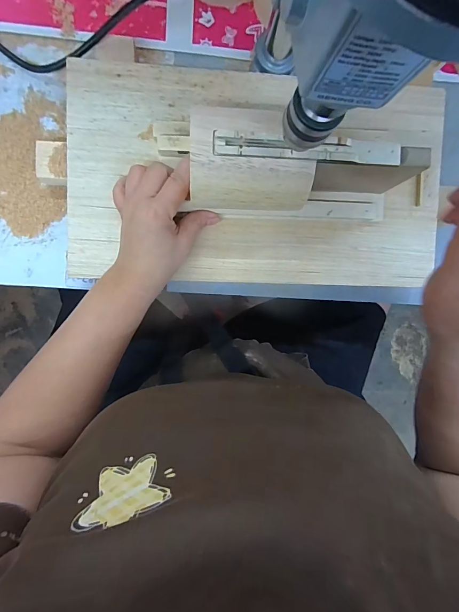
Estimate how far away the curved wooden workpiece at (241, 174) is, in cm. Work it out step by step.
Edges: (190, 161), (316, 161)
True span ≈ 10.2 cm
Span in pixels = 316 - 190 = 126 px
Focal length ≈ 320 px
Distance = focal length × true span / span in pixels = 320 × 10.2 / 126 = 25.9 cm
